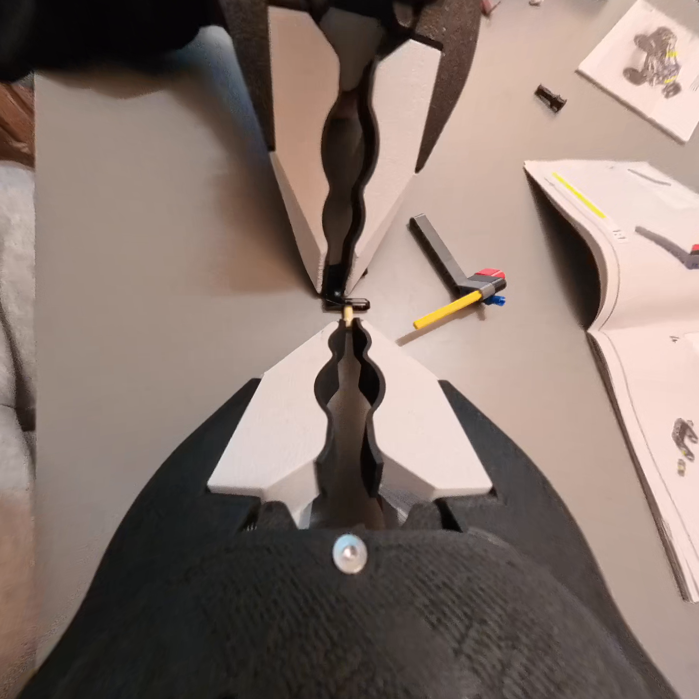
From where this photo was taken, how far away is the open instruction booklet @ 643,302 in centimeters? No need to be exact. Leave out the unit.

17

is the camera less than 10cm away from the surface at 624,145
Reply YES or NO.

NO

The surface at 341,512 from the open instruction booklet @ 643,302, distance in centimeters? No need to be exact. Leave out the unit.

20

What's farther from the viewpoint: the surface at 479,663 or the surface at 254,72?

surface at 254,72

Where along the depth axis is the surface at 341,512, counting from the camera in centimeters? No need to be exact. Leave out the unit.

13

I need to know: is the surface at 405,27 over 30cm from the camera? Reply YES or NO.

NO

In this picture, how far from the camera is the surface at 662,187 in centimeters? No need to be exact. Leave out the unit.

20

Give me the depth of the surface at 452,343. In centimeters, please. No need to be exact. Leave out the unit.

16

